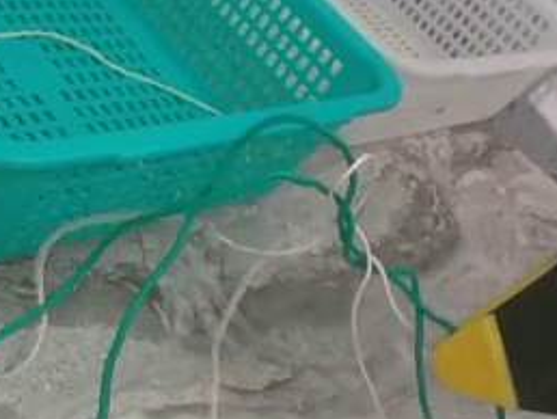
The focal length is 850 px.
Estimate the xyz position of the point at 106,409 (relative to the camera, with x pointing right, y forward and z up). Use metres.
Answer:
(-0.074, 0.385, -0.088)

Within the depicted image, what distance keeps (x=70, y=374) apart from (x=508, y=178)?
0.400 metres

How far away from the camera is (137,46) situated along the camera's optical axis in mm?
595

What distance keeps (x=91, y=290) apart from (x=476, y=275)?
0.833ft

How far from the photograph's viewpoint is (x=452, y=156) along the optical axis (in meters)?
0.655

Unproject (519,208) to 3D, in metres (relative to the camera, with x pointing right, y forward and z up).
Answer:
(0.186, 0.638, 0.001)

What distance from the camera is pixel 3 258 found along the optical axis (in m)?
0.420

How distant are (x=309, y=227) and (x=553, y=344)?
260 millimetres

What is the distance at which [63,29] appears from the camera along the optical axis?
576mm

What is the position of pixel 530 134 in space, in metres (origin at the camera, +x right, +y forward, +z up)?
(0.233, 0.763, 0.069)

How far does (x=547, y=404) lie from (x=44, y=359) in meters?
0.225

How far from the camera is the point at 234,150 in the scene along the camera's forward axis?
1.428 ft

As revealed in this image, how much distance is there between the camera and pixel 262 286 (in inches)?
18.77

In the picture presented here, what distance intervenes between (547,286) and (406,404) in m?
0.188

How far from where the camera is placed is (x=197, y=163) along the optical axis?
0.427 m

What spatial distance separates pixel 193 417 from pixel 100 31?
30.0 cm

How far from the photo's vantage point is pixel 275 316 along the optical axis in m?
0.463

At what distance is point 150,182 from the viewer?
0.421 meters
